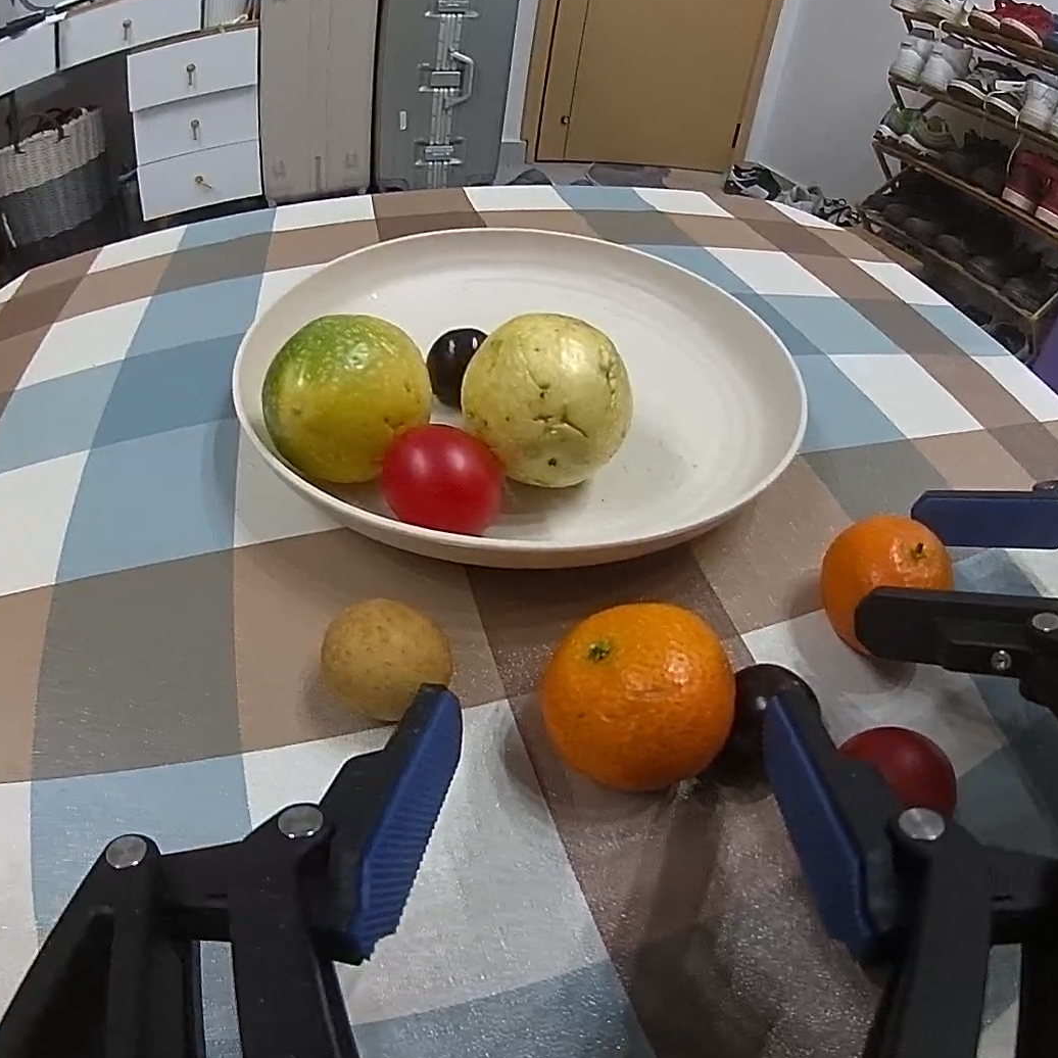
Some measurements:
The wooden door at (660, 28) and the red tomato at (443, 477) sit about 266.7cm from each other.
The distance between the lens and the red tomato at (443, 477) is 17.4cm.
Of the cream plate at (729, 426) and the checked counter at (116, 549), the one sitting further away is the cream plate.
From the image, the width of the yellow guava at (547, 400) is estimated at 5.1cm.
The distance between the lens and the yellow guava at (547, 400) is 18.0cm.
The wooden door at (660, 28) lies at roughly 190.4cm from the camera.
